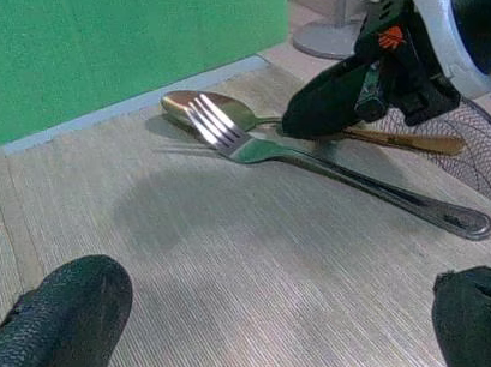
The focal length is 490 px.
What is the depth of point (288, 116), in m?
0.295
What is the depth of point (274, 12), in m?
0.379
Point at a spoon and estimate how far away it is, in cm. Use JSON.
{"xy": [175, 101], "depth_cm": 31.8}
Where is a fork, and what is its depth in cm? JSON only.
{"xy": [233, 143], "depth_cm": 29.9}
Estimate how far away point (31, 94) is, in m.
0.318
